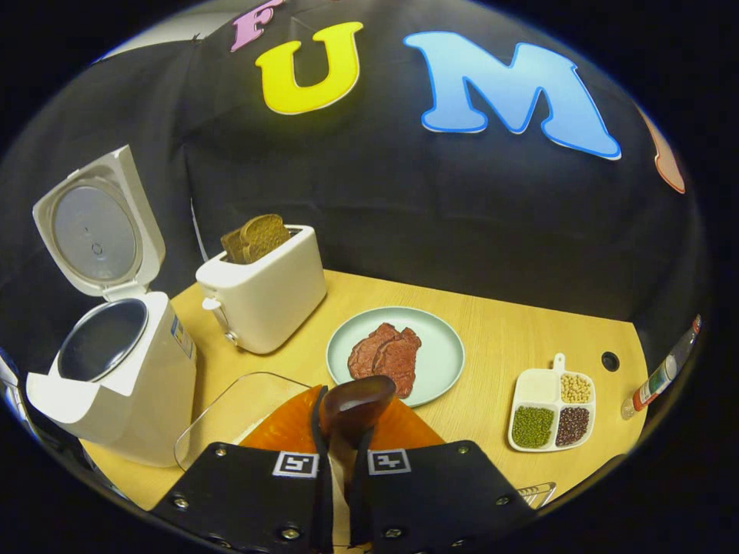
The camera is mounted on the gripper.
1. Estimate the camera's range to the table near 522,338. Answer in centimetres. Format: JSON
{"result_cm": 35}
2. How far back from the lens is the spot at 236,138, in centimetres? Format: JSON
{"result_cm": 47}
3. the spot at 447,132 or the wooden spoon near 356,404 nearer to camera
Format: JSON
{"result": "wooden spoon near 356,404"}
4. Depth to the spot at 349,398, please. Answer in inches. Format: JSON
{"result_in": 3}
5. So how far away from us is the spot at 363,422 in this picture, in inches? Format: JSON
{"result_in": 3}
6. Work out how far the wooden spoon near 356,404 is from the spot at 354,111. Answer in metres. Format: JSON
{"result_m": 0.48}
